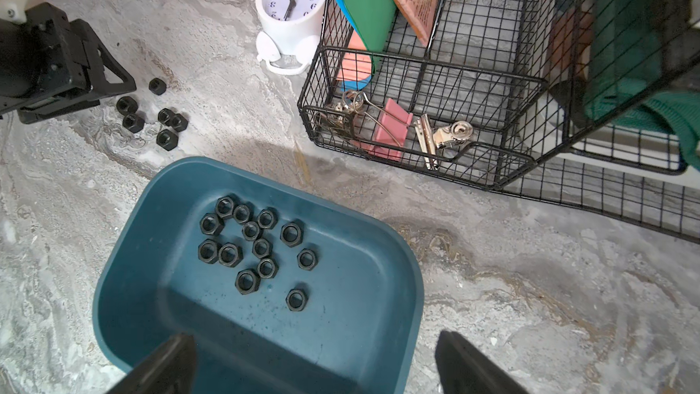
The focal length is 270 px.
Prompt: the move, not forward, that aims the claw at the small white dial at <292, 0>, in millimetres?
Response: 35 mm left, then 139 mm up

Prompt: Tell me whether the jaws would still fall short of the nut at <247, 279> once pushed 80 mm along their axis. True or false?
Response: True

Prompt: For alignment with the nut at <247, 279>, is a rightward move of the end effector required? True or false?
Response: False

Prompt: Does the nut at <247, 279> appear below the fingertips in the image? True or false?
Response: False

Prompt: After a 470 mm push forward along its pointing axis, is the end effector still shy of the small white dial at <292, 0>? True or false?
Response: False

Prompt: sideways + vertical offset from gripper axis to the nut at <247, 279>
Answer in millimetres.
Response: 72 mm left, then 99 mm down

